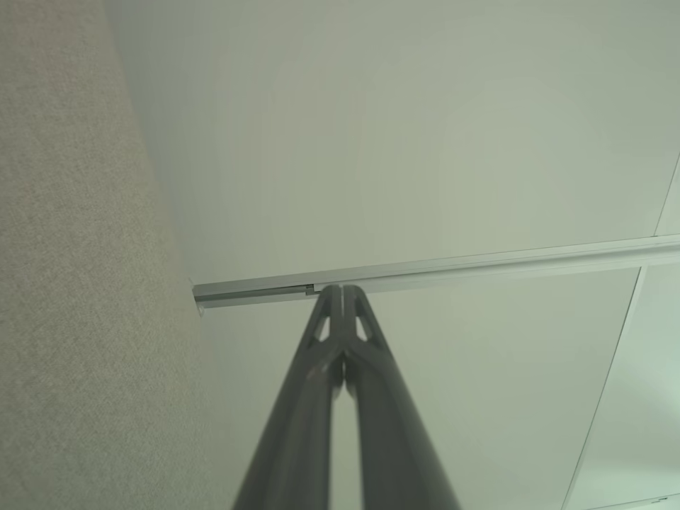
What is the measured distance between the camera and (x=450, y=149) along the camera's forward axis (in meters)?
0.66

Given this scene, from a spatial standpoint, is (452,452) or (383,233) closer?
(383,233)

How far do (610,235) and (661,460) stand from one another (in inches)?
33.97

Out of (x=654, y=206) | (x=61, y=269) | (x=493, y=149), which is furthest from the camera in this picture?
(x=654, y=206)

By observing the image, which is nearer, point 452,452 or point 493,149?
point 493,149

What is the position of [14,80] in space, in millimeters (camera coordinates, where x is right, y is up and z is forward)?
(-175, 94, 184)

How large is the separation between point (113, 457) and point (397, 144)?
1.959ft

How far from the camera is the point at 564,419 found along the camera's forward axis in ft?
3.22

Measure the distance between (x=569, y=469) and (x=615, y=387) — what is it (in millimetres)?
303

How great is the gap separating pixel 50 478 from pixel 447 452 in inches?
40.63

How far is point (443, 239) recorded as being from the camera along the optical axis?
2.386ft

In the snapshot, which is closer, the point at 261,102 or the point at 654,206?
the point at 261,102

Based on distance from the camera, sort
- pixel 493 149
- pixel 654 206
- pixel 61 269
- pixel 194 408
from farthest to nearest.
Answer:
pixel 654 206 → pixel 493 149 → pixel 194 408 → pixel 61 269

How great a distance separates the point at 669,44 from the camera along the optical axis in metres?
0.61

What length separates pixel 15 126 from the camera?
0.600ft

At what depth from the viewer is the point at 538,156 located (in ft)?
2.22

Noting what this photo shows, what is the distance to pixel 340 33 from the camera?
22.23 inches

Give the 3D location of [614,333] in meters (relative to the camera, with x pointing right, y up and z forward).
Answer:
(0.731, -0.208, 0.876)

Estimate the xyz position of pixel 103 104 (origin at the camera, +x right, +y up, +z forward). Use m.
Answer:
(-0.181, 0.116, 0.269)

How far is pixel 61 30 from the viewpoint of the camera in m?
0.23

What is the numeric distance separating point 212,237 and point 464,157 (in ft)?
1.67

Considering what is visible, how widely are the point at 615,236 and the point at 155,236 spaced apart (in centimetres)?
91.6

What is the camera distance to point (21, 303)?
0.17m
